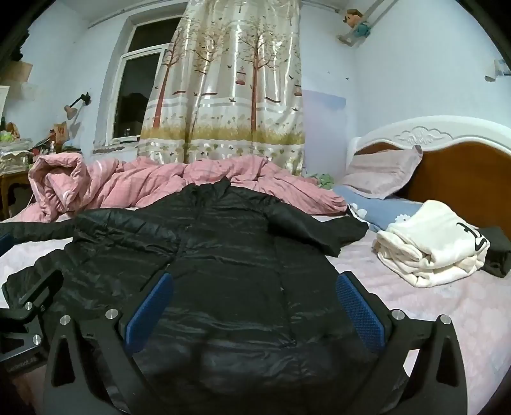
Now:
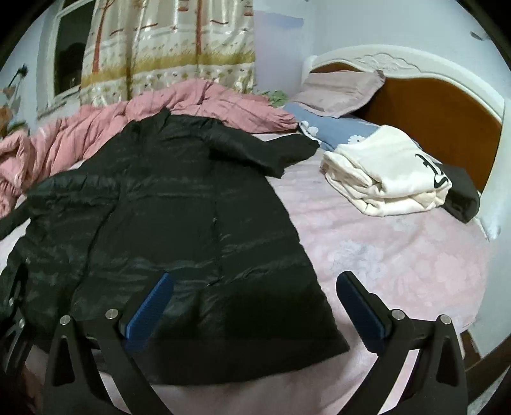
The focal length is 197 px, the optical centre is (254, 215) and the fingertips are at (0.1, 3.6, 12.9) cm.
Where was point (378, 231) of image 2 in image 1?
[429, 300]
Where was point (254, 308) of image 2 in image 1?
[329, 368]
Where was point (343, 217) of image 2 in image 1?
[397, 291]
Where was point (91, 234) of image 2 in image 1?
[145, 278]
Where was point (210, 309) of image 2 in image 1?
[283, 370]
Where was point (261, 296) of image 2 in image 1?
[335, 357]
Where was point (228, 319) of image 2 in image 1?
[302, 378]
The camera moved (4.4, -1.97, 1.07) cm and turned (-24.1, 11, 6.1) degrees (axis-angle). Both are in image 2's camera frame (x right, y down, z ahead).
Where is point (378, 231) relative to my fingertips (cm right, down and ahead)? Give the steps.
In image 1: (429, 300)
Lens distortion: too large to triangulate
Estimated depth ≈ 26.6 cm
Right of the camera ≈ 19.7 cm
Down from the camera ≈ 2.6 cm
Offset = (right, down, depth) - fingertips = (19.7, 2.6, 26.6) - (0.1, 3.6, 12.9) = (19.6, -1.0, 13.7) cm
Would the fingertips close on that exact spot? no
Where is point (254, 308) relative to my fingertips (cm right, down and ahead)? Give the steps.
In image 1: (329, 368)
Lens distortion: too large to triangulate
Estimated depth ≈ 15.6 cm
Right of the camera ≈ 0.0 cm
Down from the camera ≈ 8.1 cm
Offset = (right, down, depth) - fingertips = (0.0, 8.1, 15.6) - (0.1, 3.6, 12.9) = (-0.1, 4.5, 2.7) cm
Would the fingertips close on that exact spot? no
